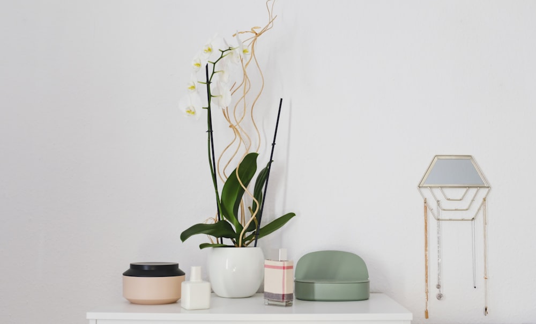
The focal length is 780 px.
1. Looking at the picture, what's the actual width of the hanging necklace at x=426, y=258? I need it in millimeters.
8 mm
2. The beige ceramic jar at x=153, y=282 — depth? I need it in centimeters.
180.9 cm
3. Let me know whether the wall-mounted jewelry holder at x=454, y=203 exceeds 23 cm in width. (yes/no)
no
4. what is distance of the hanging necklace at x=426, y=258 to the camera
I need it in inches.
80.5 in
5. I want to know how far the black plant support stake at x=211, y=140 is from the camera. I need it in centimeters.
195.5 cm
